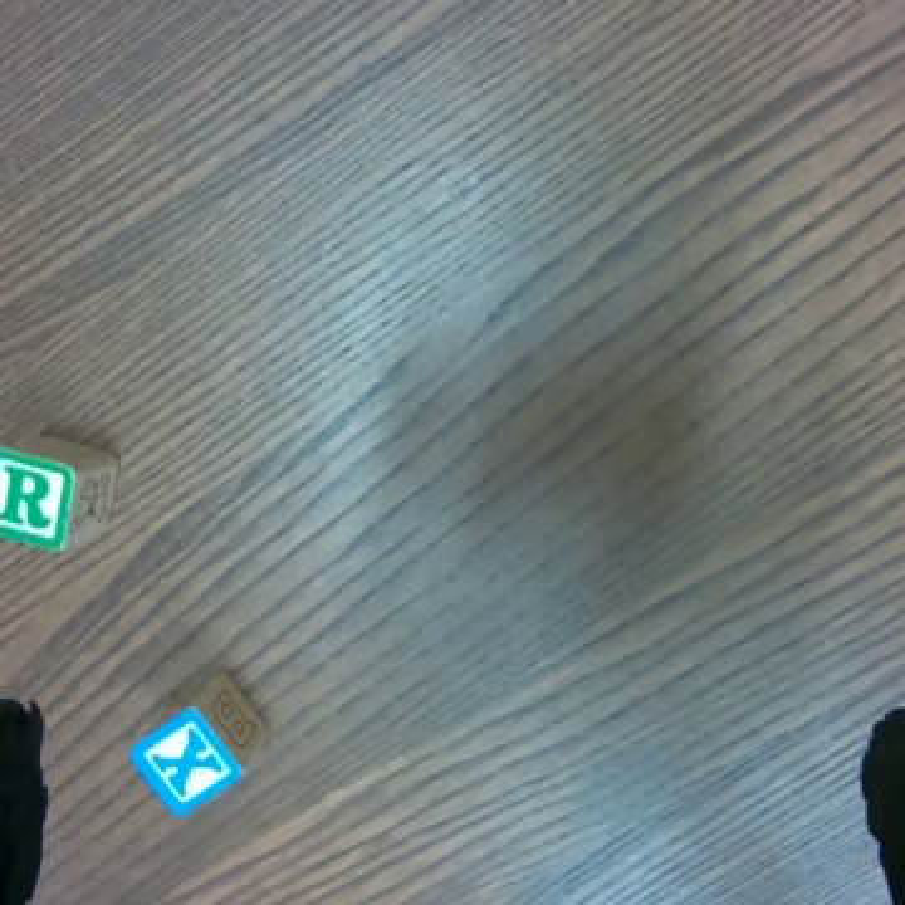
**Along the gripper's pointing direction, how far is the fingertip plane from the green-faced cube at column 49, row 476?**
about 0.166 meters

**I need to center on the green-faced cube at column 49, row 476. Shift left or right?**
left

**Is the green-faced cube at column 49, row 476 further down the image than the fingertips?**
no

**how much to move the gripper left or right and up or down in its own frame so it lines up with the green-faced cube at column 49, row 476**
0.141 meters left and 0.048 meters down

